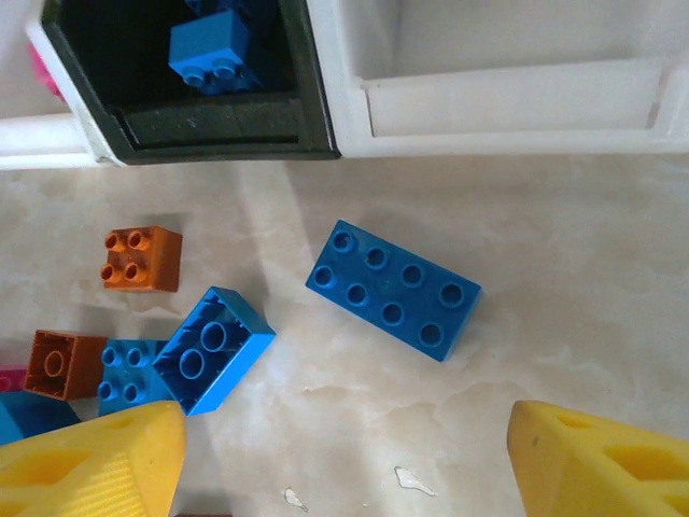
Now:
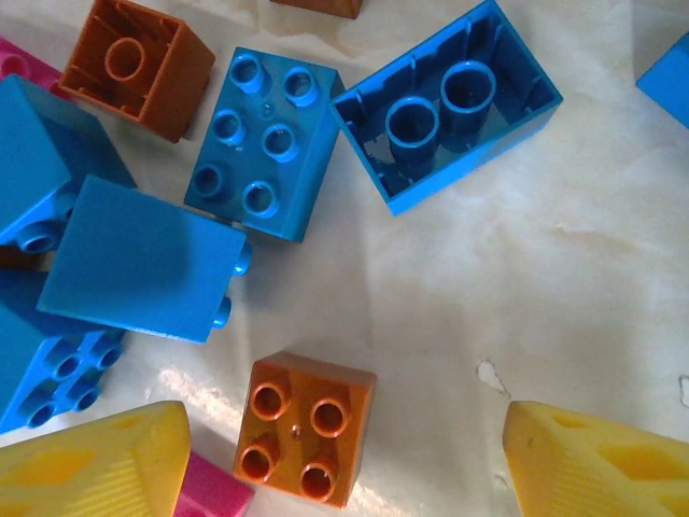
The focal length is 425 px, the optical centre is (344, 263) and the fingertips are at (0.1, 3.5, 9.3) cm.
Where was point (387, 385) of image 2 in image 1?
out of view
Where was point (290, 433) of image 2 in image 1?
out of view
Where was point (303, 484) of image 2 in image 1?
out of view
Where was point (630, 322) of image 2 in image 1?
[359, 439]
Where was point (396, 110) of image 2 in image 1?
[184, 358]
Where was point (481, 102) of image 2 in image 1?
[221, 344]
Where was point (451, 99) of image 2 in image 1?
[207, 345]
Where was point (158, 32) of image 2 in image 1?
[67, 344]
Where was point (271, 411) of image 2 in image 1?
out of view
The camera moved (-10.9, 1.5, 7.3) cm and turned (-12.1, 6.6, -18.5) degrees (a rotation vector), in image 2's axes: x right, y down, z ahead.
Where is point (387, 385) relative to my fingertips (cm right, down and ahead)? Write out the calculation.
Match in image 1: out of view, so can't triangulate
Estimated depth ≈ 12.5 cm
Right of the camera = (x − centre x) × depth ÷ focal length = (387 − 344) × 12.5 ÷ 425 = 1.3 cm
Down from the camera = (y − centre y) × depth ÷ focal length = (385 − 263) × 12.5 ÷ 425 = 3.6 cm
From the fingertips = (right, down, depth) − fingertips = (1.3, 3.6, 12.5) − (0.1, 3.5, 9.3) = (1.2, 0.1, 3.2) cm
Would closing now pinch that exact spot? no
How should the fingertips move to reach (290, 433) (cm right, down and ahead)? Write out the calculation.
Match in image 1: out of view, so can't triangulate
Estimated depth ≈ 10.9 cm
Right of the camera = (x − centre x) × depth ÷ focal length = (290 − 344) × 10.9 ÷ 425 = -1.4 cm
Down from the camera = (y − centre y) × depth ÷ focal length = (433 − 263) × 10.9 ÷ 425 = 4.4 cm
From the fingertips = (right, down, depth) − fingertips = (-1.4, 4.4, 10.9) − (0.1, 3.5, 9.3) = (-1.5, 0.9, 1.6) cm
Would closing now pinch that exact spot? maybe
